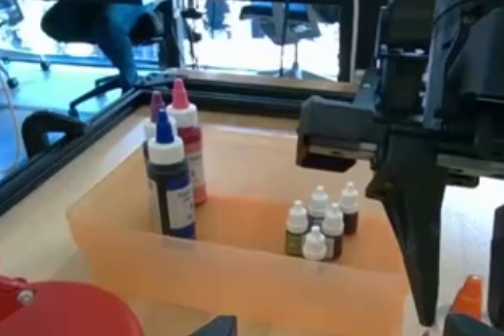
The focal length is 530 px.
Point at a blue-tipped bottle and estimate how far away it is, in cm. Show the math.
Pixel: (167, 160)
Opposite edges: (149, 177), (190, 172)
Size in pixels = sqrt((190 - 149)^2 + (177 - 172)^2) = 41 px
Actual size ≈ 3.2 cm
Distance from the camera = focal length * actual size / size in pixels = 530 * 3.2 / 41 = 41.4 cm
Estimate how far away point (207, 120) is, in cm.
70.5
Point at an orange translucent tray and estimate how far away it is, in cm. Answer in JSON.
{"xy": [225, 273], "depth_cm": 35.6}
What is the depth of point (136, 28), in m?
2.385
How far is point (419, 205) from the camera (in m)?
0.249
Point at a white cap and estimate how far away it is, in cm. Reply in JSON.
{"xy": [296, 214], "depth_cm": 42.8}
